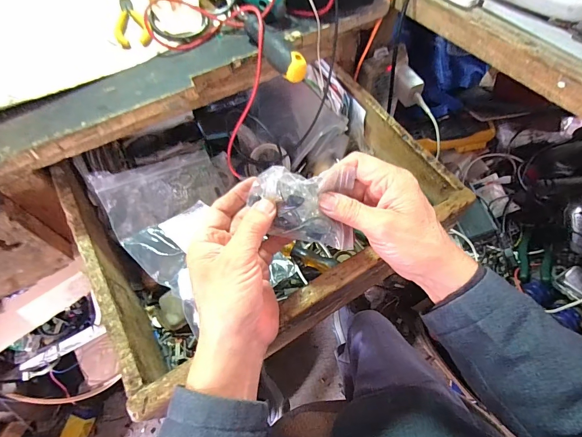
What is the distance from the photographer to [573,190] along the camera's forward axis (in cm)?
58.2

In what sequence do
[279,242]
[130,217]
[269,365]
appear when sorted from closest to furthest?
[279,242], [130,217], [269,365]

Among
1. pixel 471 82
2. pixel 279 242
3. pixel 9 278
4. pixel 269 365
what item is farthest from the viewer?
pixel 269 365

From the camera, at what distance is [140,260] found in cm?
35.2

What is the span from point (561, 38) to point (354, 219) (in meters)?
0.291

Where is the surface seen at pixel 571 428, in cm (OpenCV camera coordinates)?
(21.5, 16.1, 24.7)

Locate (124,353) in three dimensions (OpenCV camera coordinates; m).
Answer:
(-0.149, 0.120, 0.297)

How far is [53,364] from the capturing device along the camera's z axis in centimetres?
72.6

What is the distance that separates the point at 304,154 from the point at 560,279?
479 mm

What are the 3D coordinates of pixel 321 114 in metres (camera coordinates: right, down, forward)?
(0.044, -0.146, 0.468)

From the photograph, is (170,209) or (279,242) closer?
(279,242)

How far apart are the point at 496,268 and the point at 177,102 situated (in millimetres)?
618

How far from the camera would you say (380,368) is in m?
0.486

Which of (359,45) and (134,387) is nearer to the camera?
(134,387)

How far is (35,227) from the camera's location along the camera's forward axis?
0.418 m

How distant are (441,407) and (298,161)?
36.9 cm

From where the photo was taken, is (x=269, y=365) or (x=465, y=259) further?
(x=269, y=365)

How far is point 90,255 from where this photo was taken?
1.122 feet

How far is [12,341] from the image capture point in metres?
0.680

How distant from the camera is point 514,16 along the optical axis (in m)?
0.360

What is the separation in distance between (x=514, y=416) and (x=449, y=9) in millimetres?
431

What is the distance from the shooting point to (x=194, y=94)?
1.132 feet

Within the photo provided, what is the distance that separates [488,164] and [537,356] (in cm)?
56.2
